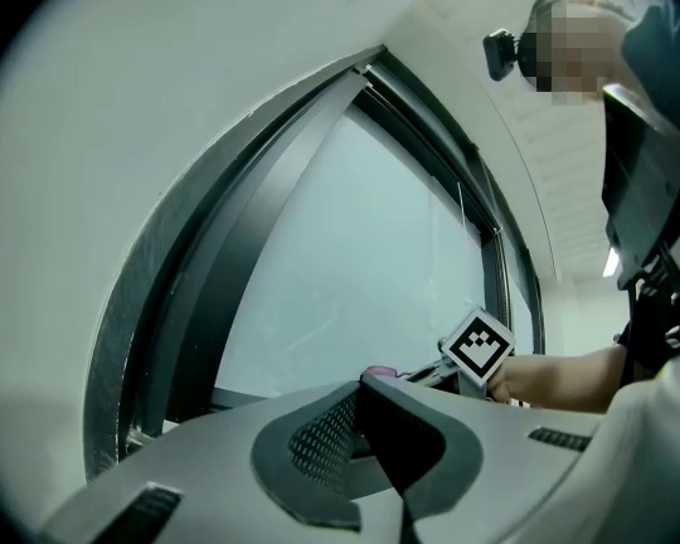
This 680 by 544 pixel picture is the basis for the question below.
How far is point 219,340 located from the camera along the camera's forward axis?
0.133 m

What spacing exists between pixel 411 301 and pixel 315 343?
23.4 cm

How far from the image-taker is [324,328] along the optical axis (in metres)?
0.271

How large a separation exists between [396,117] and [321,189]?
1.250 feet

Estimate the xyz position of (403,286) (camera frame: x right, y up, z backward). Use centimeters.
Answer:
(13.5, -3.0, -38.7)

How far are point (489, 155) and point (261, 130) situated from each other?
1770 mm

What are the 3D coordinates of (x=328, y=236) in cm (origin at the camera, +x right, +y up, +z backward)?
(-2.0, 6.0, -31.6)

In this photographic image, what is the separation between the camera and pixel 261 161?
194mm

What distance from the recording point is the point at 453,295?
50.7cm

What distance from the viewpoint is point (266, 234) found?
6.71 inches

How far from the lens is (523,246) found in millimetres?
1758

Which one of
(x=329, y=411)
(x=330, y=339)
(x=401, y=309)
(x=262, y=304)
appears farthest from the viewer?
(x=401, y=309)

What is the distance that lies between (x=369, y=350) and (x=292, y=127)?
359mm

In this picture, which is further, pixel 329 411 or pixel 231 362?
pixel 231 362

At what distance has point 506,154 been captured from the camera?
1.067 meters

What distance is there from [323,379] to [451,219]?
0.670 m

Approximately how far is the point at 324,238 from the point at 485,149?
65.90 inches

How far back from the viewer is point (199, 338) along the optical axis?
12.7cm

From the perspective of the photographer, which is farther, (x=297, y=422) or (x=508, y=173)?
(x=508, y=173)

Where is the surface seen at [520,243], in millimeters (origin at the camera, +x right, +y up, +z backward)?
(2159, 398, -1719)

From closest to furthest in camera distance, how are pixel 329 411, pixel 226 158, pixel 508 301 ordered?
pixel 329 411, pixel 226 158, pixel 508 301

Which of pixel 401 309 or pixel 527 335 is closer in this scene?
pixel 401 309

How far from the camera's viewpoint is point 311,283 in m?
0.280
